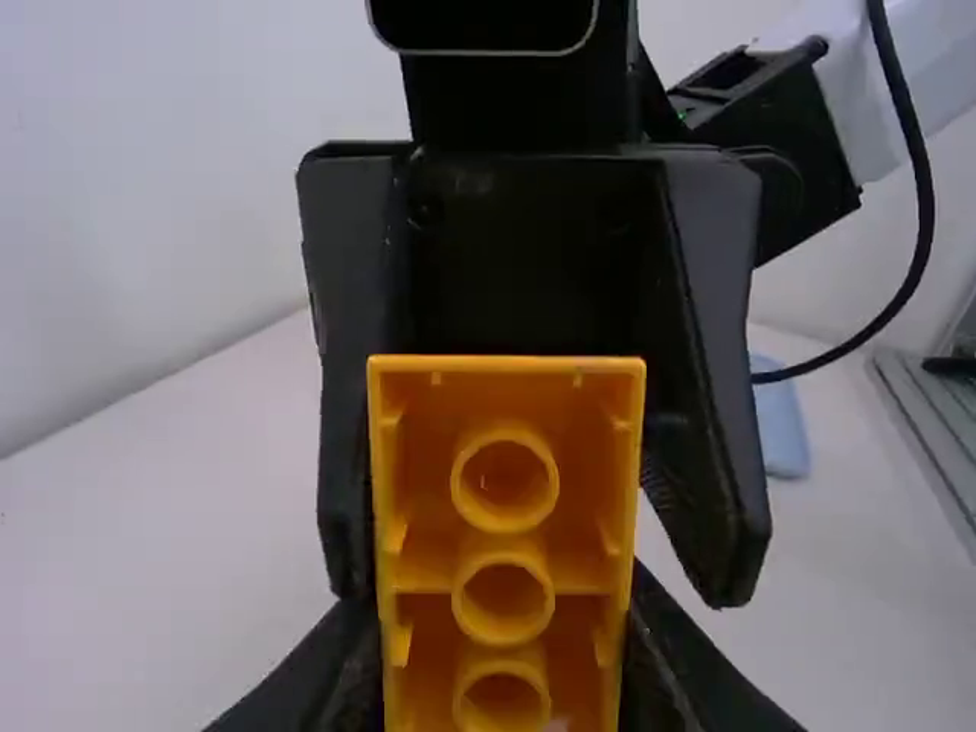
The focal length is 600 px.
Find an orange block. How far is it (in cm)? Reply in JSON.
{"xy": [507, 551], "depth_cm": 7.1}
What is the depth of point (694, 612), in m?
0.38
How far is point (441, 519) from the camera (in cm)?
7.8
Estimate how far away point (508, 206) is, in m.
0.12
